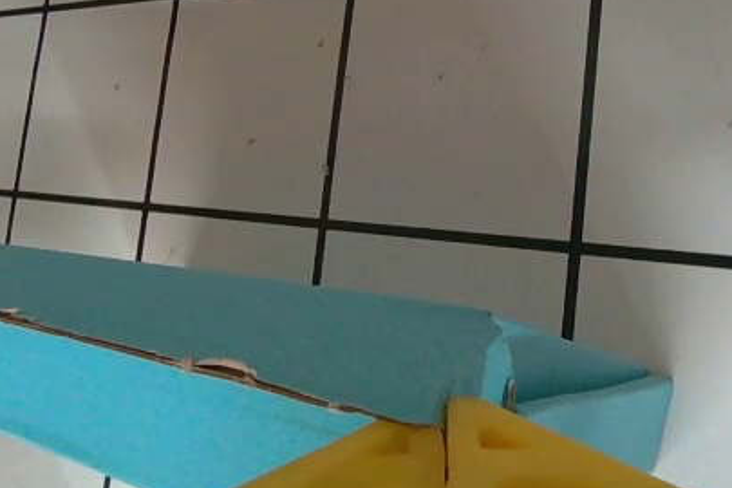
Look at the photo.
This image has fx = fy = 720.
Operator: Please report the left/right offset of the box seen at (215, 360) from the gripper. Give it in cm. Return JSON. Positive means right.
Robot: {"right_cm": -3.6}
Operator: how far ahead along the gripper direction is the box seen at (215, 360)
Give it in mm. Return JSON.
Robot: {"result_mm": 20}
